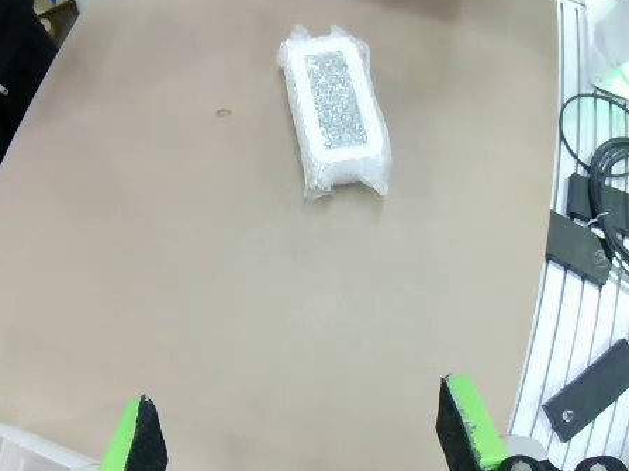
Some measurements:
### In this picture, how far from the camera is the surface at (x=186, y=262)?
about 47.8 cm

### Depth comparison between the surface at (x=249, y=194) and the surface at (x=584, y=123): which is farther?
the surface at (x=584, y=123)

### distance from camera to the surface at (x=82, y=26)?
about 56.6 cm

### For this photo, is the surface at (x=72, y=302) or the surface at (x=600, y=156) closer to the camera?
the surface at (x=72, y=302)

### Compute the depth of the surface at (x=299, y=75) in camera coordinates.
about 48.1 cm

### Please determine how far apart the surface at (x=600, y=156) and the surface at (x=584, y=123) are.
about 6.5 cm

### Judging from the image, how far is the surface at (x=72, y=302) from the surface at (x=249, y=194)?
about 21.0 cm

